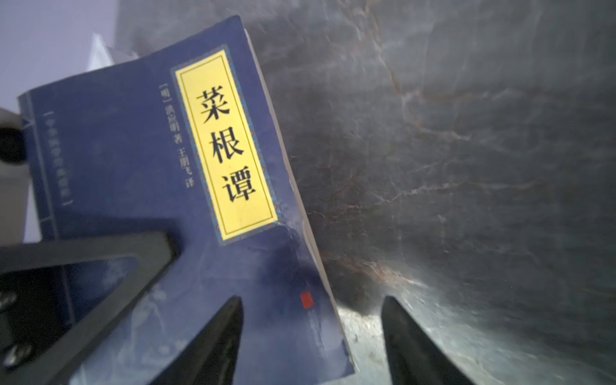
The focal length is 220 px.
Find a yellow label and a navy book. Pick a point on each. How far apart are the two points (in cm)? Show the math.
Yellow label: at (242, 203), depth ≈ 11.1 cm
Navy book: at (155, 145), depth ≈ 11.8 cm
Gap in the image plane ≈ 5.8 cm
Depth gap = 11.8 − 11.1 = 0.7 cm
Straight-line distance = √(gap in the image plane² + depth gap²) = √(5.8² + 0.7²) = 5.8 cm
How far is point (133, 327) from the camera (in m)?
0.108
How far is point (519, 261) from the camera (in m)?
0.101
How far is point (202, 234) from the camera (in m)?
0.112
